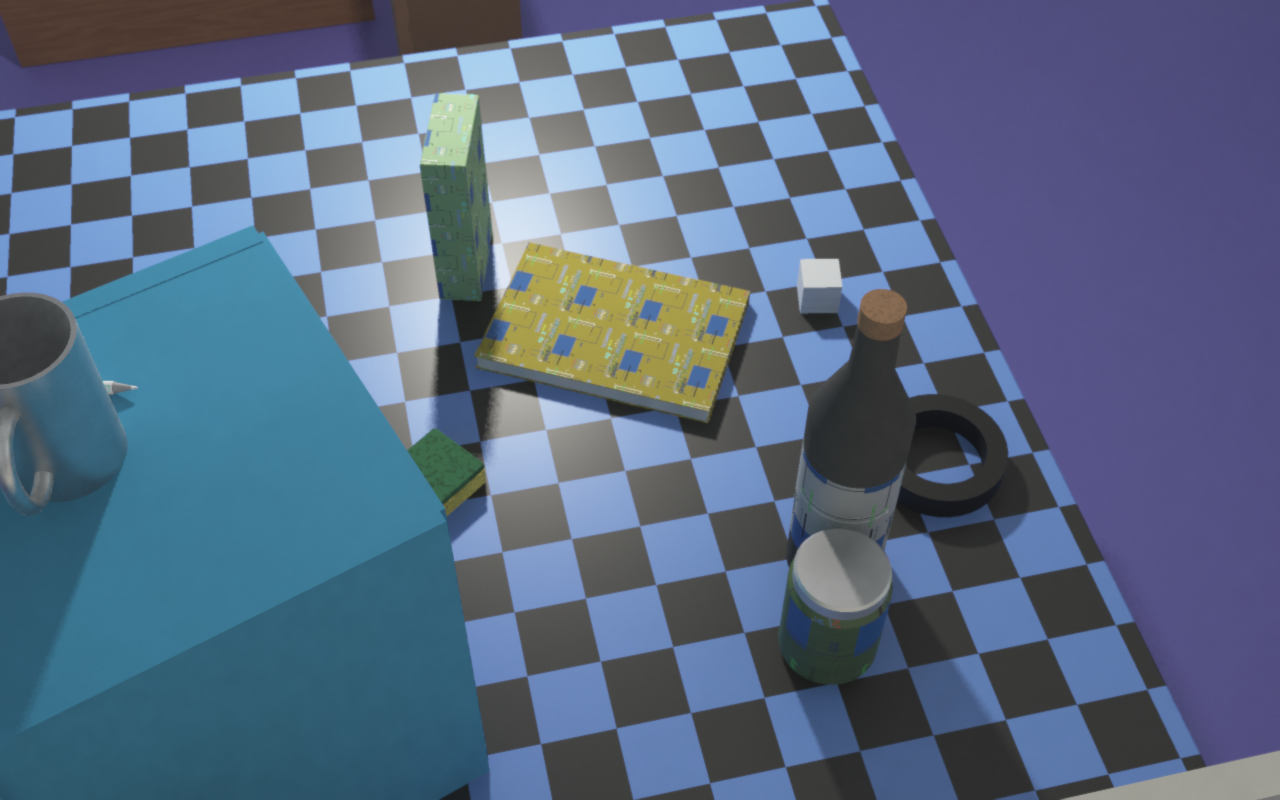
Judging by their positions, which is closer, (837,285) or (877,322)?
(877,322)

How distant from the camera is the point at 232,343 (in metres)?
0.90

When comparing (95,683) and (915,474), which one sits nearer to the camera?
(95,683)

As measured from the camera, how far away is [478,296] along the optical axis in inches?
53.47

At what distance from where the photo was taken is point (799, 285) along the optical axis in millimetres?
1359

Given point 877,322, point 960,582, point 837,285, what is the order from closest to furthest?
point 877,322 < point 960,582 < point 837,285

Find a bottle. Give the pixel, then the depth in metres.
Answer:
(857, 434), 1.017 metres

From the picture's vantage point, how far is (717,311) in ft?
4.38

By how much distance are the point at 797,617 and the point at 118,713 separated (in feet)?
1.59

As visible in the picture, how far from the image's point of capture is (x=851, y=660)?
1.09 meters

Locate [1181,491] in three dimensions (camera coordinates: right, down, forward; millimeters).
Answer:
(833, 141, 2286)

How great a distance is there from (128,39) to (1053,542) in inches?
90.57

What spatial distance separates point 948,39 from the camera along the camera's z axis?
2.96m

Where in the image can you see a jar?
[835,606]

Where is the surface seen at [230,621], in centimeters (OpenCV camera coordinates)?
(-21.6, 11.7, 78.4)

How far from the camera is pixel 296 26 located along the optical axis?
2.96 metres

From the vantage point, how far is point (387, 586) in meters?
0.84

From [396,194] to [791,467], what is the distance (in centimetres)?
48.9

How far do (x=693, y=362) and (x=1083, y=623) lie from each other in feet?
1.28
